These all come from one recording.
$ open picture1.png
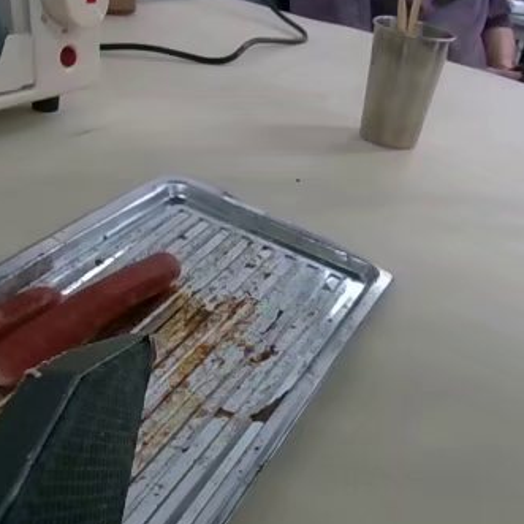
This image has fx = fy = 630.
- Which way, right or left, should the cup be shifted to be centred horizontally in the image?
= left
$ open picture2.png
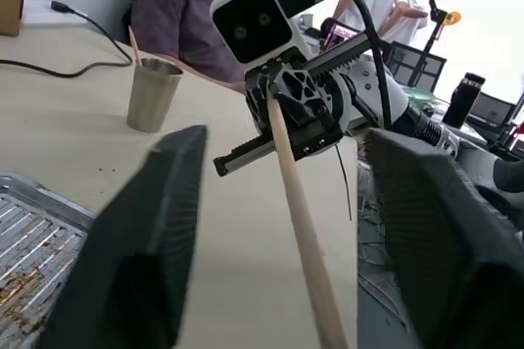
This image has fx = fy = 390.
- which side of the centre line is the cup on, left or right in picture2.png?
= left
